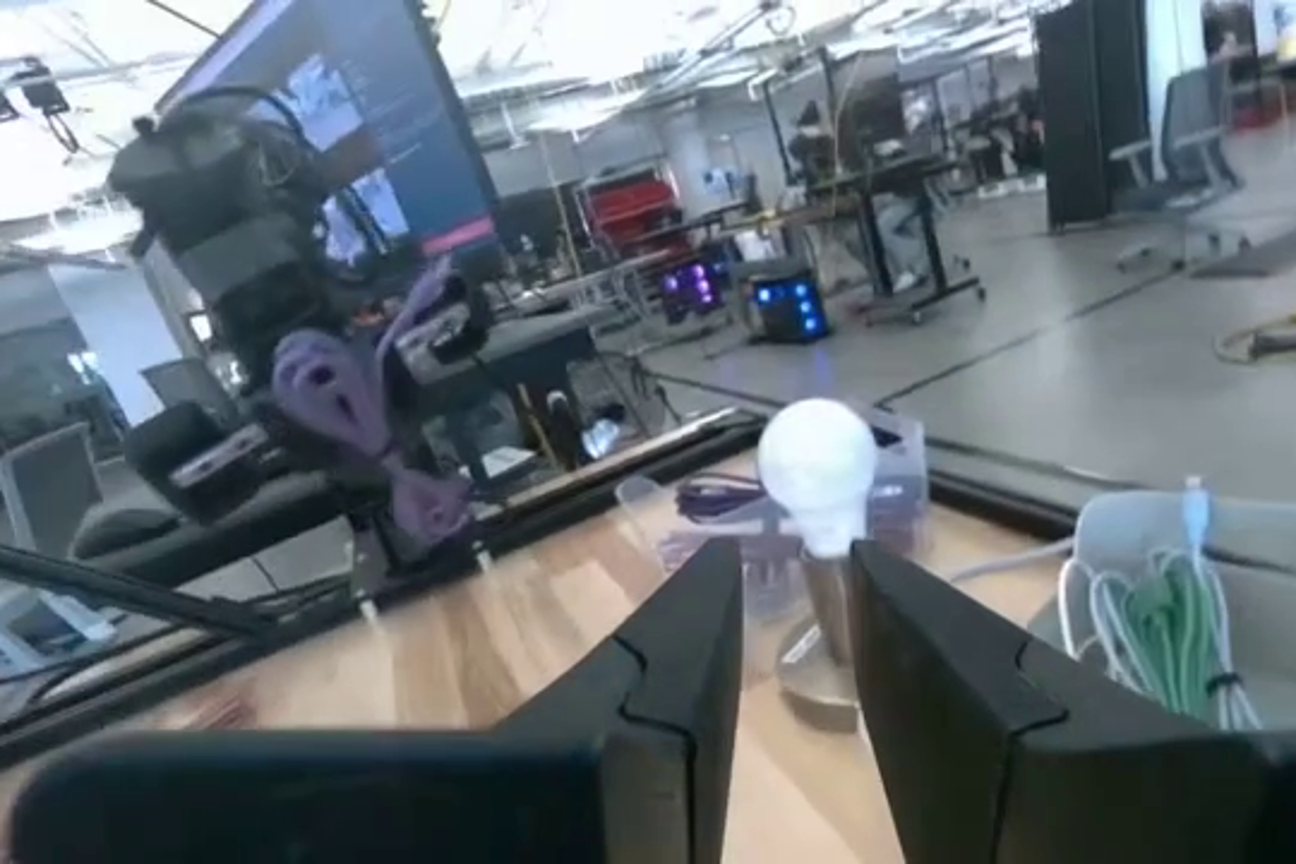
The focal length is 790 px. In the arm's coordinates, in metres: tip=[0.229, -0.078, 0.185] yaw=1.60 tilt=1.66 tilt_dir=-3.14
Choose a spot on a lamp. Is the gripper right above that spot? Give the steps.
Lamp: at (819, 493)
Spot straight below the gripper: below the image
Error right in the image ≈ 0.013 m
Error up in the image ≈ 0.247 m
Image right, in the arm's axes = (cos(yaw), sin(yaw)) = (cos(1.60), sin(1.60)) = (-0.029, 1.000)
Image up, in the arm's axes = (-sin(yaw), cos(yaw)) = (-1.000, -0.029)
Move = error right × image right + error up × image up = 0.013 × (-0.029, 1.000) + 0.247 × (-1.000, -0.029) = (-0.247, 0.006) m
New position = tip + move = (0.229, -0.078) + (-0.247, 0.006) = (-0.018, -0.072) m
Length of the move = √((-0.247)² + 0.006²) = 0.247 m
Lined up (within 0.02 m)? 0.247 ≥ 0.02, so no
